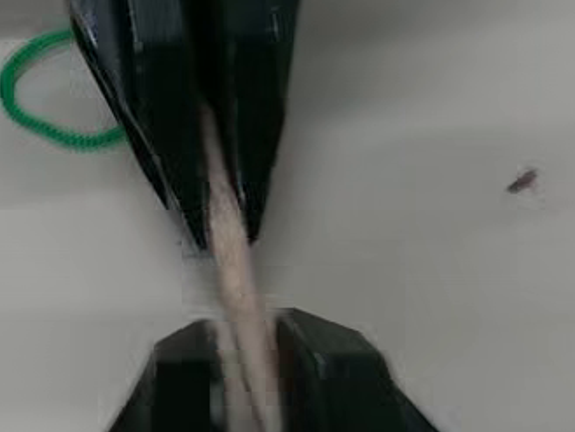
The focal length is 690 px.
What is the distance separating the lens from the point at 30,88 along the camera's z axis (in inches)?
5.07

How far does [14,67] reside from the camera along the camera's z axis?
13.0 cm

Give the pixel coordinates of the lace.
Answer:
[231,271]

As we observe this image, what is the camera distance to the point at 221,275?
3.78 inches

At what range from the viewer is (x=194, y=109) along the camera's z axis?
0.316ft

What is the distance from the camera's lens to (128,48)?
0.093 m

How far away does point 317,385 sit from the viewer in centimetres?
7.4

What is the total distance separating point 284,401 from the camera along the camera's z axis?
0.271ft

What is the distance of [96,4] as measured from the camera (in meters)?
0.094
